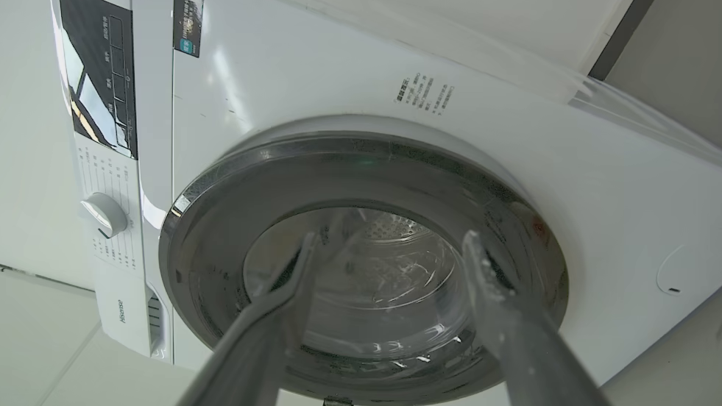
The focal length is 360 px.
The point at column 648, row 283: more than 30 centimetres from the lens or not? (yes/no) yes
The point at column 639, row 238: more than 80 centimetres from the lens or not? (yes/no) no
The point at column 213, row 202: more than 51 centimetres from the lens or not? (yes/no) no
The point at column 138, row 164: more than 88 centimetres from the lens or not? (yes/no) no
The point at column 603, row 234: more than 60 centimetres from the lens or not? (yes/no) no
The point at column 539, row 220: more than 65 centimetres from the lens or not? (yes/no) no
